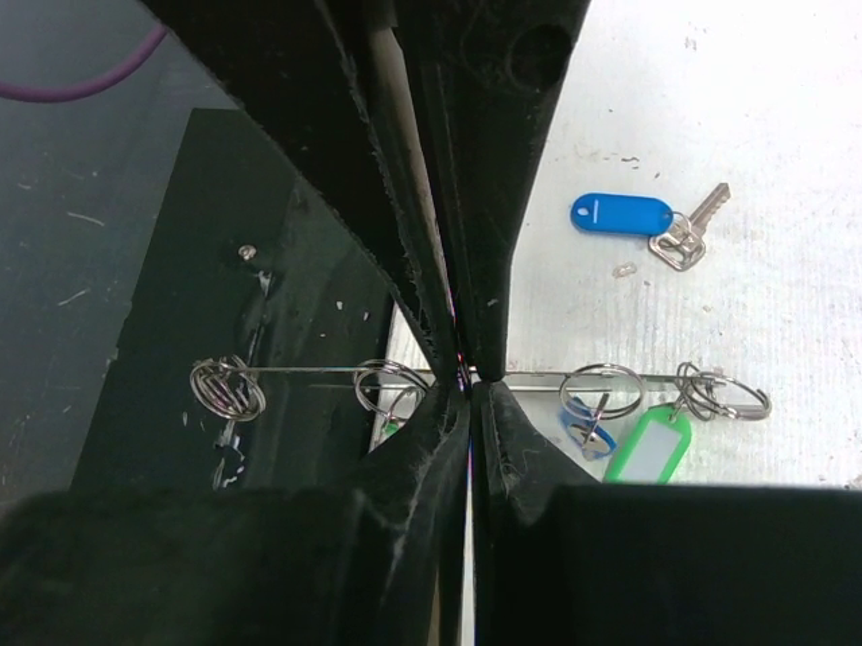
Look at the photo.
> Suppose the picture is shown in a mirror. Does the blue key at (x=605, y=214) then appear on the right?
no
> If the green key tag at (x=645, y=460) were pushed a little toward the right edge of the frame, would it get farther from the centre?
yes
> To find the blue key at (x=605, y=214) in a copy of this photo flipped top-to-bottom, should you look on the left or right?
right
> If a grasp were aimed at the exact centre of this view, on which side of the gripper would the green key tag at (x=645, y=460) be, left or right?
right
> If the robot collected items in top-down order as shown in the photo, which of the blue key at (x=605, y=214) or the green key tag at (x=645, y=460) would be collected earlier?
the blue key
